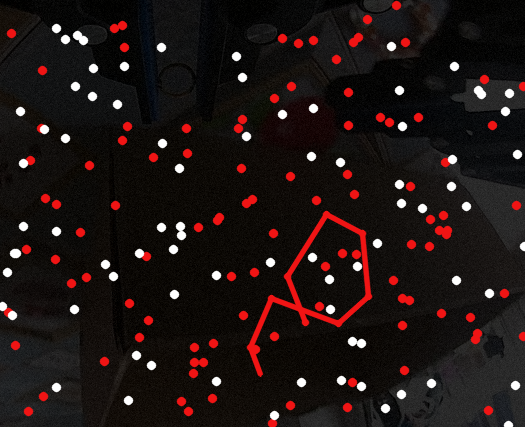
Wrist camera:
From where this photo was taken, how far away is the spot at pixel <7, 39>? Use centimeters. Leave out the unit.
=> 11.8
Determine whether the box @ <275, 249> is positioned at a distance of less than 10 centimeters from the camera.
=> No
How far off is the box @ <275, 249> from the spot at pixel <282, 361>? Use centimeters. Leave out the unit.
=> 25.5
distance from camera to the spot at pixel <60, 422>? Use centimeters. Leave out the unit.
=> 157.0
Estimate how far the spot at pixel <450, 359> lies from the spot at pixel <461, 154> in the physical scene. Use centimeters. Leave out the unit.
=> 168.3
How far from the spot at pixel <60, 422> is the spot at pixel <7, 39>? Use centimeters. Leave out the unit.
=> 205.9
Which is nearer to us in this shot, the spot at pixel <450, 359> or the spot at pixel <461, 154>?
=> spot at pixel <461, 154>
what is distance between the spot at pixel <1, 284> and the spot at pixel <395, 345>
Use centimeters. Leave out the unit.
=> 36.9
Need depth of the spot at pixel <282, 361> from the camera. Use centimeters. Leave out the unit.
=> 37.1
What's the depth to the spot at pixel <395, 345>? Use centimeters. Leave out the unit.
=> 37.1
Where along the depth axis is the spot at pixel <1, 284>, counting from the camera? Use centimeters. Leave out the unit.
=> 22.7
